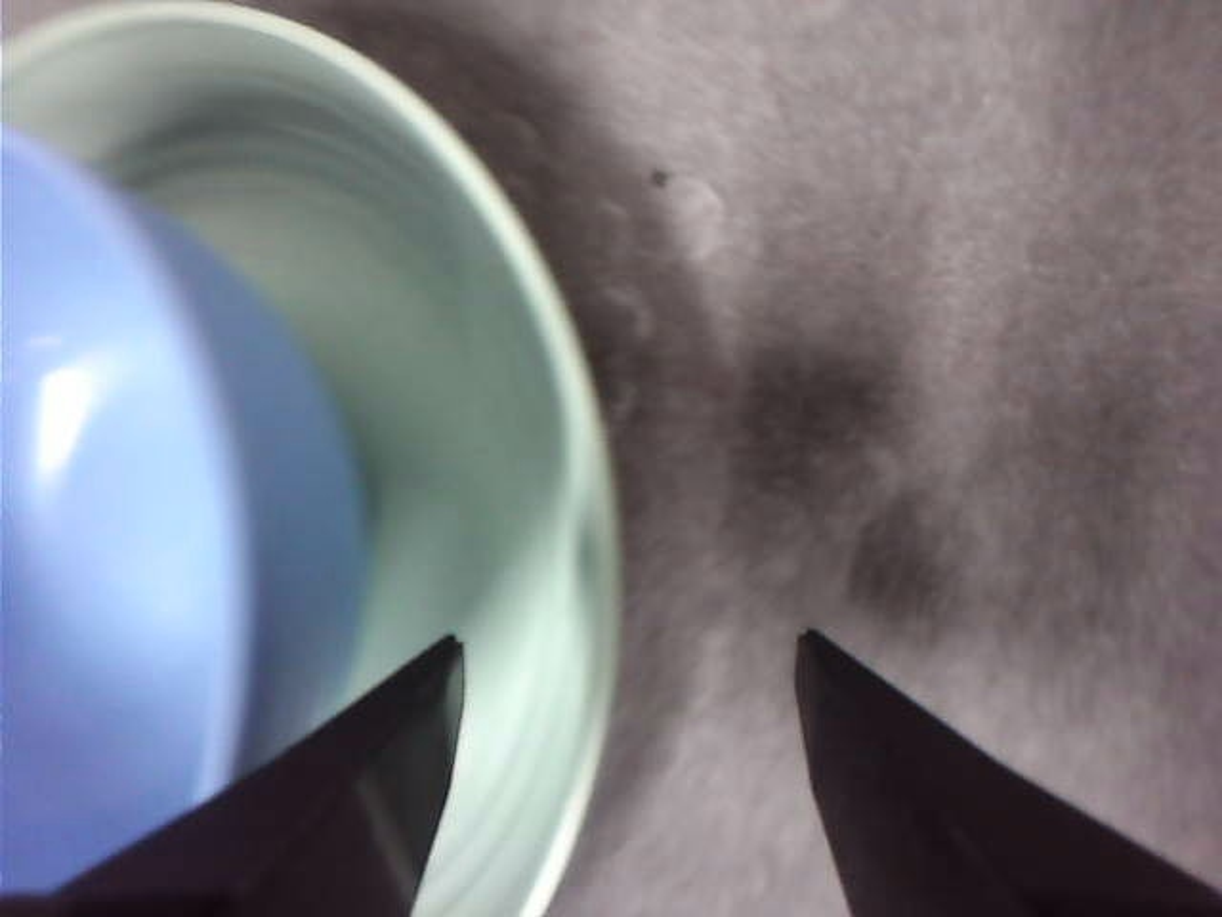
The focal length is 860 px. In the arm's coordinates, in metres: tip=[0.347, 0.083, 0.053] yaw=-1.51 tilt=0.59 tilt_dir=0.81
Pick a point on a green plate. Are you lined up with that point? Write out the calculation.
Green plate: pixel (260, 132)
Spot straight below the gripper: (693, 637)
Error right in the image: about -0.090 m
Error up in the image: about 0.097 m
Image right, in the arm's axes = (cos(yaw), sin(yaw)) = (cos(-1.51), sin(-1.51)) = (0.061, -0.998)
Image up, in the arm's axes = (-sin(yaw), cos(yaw)) = (0.998, 0.061)
Move = error right * image right + error up * image up = -0.090 * (0.061, -0.998) + 0.097 * (0.998, 0.061) = (0.091, 0.096) m
Goal = tip + move = (0.347, 0.083) + (0.091, 0.096) = (0.438, 0.179) m
Length of the move = sqrt(0.091^2 + 0.096^2) = 0.132 m
Lined up (within 0.02 m)? 0.132 >= 0.02, so no
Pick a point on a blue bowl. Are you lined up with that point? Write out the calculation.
Blue bowl: pixel (184, 543)
Spot straight below the gripper: (693, 637)
Error right in the image: about -0.101 m
Error up in the image: about 0.013 m
Image right, in the arm's axes = (cos(yaw), sin(yaw)) = (cos(-1.51), sin(-1.51)) = (0.061, -0.998)
Image up, in the arm's axes = (-sin(yaw), cos(yaw)) = (0.998, 0.061)
Move = error right * image right + error up * image up = -0.101 * (0.061, -0.998) + 0.013 * (0.998, 0.061) = (0.007, 0.102) m
Goal = tip + move = (0.347, 0.083) + (0.007, 0.102) = (0.354, 0.185) m
Length of the move = sqrt(0.007^2 + 0.102^2) = 0.102 m
Lined up (within 0.02 m)? 0.102 >= 0.02, so no
